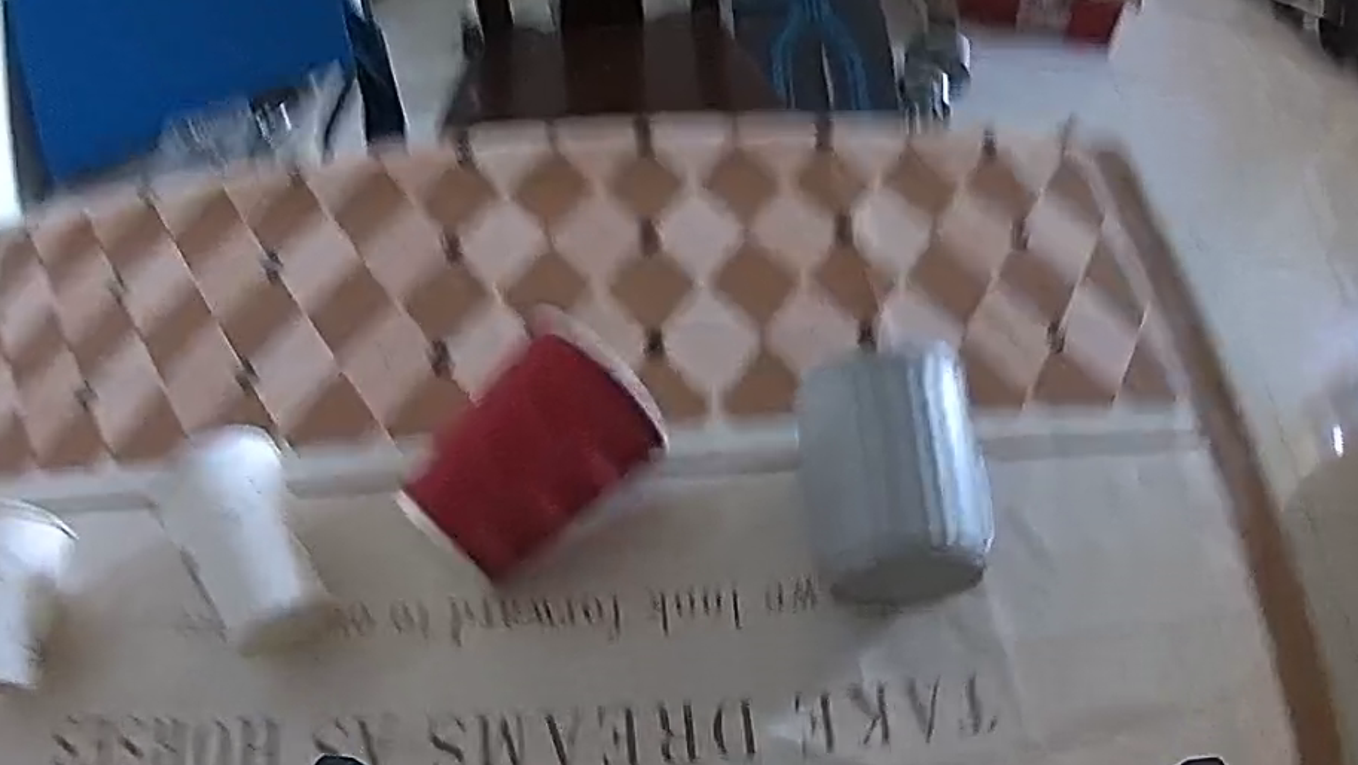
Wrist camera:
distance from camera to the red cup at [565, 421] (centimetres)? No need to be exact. 40 centimetres
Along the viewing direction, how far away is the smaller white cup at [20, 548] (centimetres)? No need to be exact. 36 centimetres
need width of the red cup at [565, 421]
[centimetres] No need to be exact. 7 centimetres
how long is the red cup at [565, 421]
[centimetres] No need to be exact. 11 centimetres
